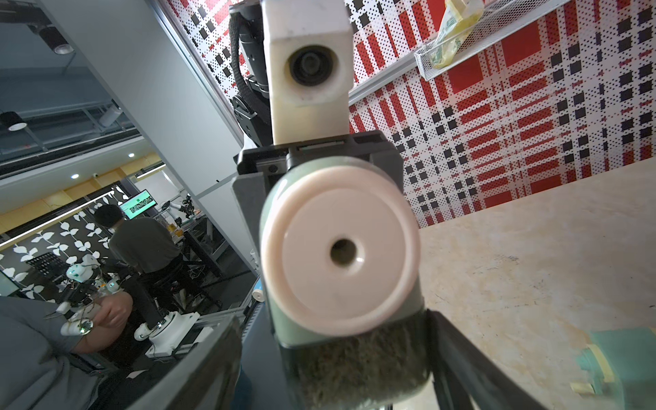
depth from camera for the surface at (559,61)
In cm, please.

51.2 cm

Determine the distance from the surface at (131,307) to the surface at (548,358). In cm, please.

109.5 cm

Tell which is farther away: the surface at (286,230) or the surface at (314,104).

The surface at (314,104)

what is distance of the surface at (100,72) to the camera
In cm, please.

73.8 cm

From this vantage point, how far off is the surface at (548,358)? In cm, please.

34.0 cm

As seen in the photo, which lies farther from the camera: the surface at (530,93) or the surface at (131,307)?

The surface at (131,307)

